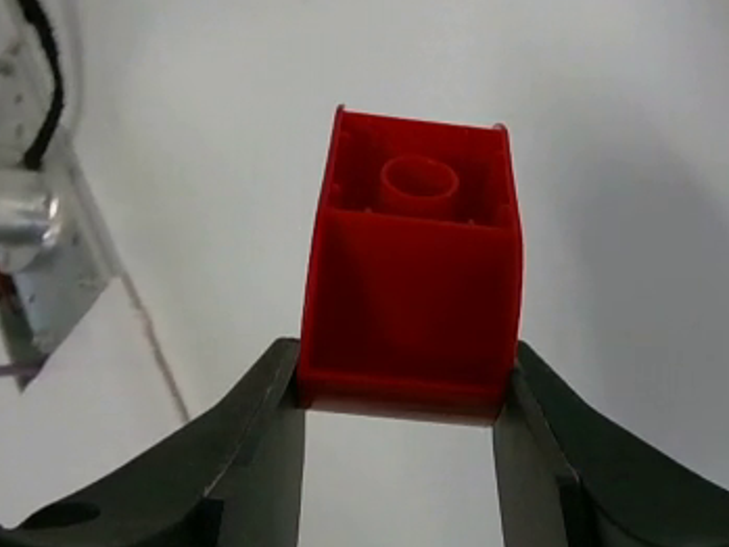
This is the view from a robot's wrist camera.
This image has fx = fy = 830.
* **the spot at x=477, y=251/the spot at x=696, y=529 farther from lens:** the spot at x=477, y=251
* **the spot at x=594, y=211/the spot at x=5, y=153 farther from lens:** the spot at x=5, y=153
* **the spot at x=422, y=295/the spot at x=598, y=220 farther from lens:** the spot at x=598, y=220
* **distance camera to the spot at x=456, y=314:** 12.6 centimetres
* **real distance the spot at x=5, y=153 to the spot at x=594, y=211:** 37.4 centimetres
* **range the spot at x=477, y=251 to the spot at x=456, y=314:** 1.0 centimetres
